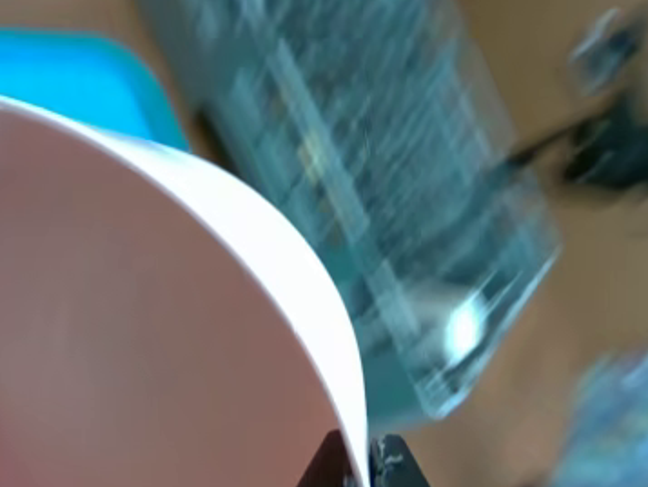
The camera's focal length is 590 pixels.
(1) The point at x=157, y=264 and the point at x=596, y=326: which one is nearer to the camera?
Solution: point at x=157, y=264
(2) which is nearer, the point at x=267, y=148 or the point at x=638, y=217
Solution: point at x=267, y=148
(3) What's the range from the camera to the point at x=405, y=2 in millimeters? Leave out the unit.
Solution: 852
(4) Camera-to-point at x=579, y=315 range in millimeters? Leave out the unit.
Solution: 1076
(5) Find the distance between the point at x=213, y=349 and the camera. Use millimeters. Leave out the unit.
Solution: 113
